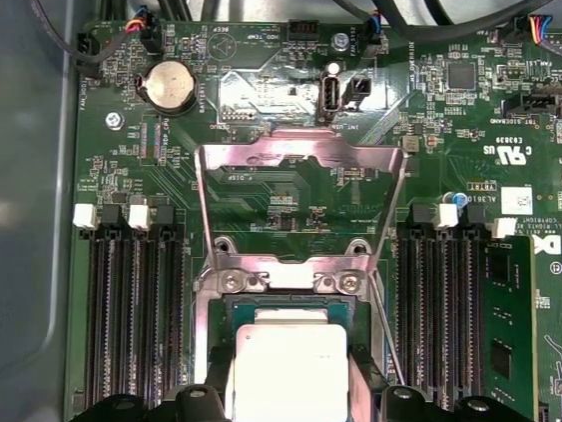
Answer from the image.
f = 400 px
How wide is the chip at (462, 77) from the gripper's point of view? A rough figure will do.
1 centimetre
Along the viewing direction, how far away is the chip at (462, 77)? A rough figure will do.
17 centimetres
